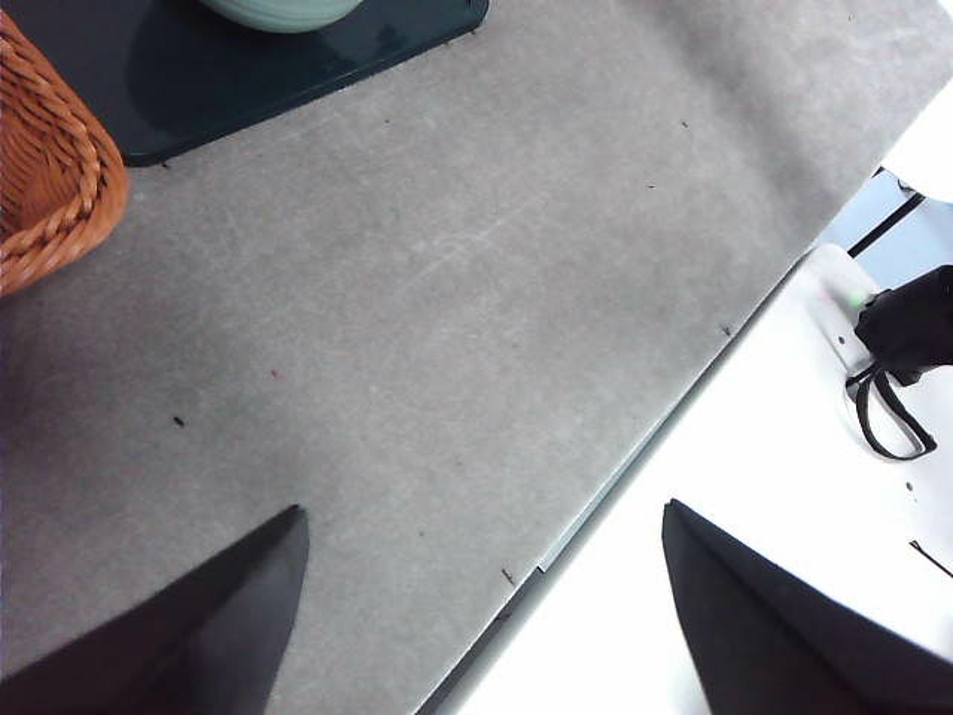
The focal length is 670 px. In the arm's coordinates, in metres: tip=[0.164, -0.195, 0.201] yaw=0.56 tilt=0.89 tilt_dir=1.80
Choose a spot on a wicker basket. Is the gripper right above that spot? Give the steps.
Wicker basket: pixel (64, 182)
Spot straight below the gripper: (323, 619)
Offset right in the picture ≈ -0.116 m
Offset up in the picture ≈ 0.133 m
Picture right, in the arm's axes = (cos(yaw), sin(yaw)) = (cos(0.56), sin(0.56)) = (0.847, 0.531)
Picture up, in the arm's axes = (-sin(yaw), cos(yaw)) = (-0.531, 0.847)
Move = offset right × picture right + offset up × picture up = -0.116 × (0.847, 0.531) + 0.133 × (-0.531, 0.847) = (-0.169, 0.051) m
New position = tip + move = (0.164, -0.195) + (-0.169, 0.051) = (-0.005, -0.144) m
Length of the move = √((-0.169)² + 0.051²) = 0.177 m
Lined up (within 0.02 m)? 0.177 ≥ 0.02, so no
